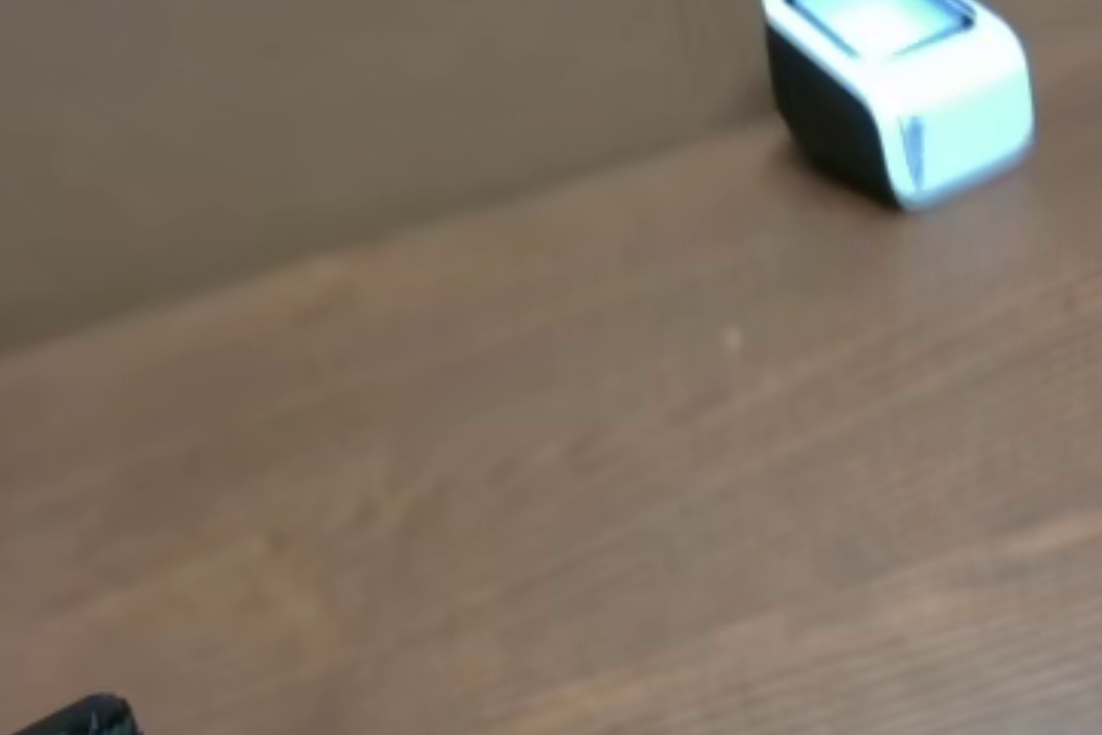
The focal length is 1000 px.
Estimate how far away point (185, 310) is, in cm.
57.2
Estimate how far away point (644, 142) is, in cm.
61.4
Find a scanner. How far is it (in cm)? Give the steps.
Pixel: (898, 75)
Edge pixels: (785, 119), (1003, 22)
Size in pixels = sqrt((1003 - 785)^2 + (119 - 22)^2) = 239 px
True size: about 11.7 cm
Distance = focal length * true size / size in pixels = 1000 * 11.7 / 239 = 49.0 cm
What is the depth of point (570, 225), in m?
0.552
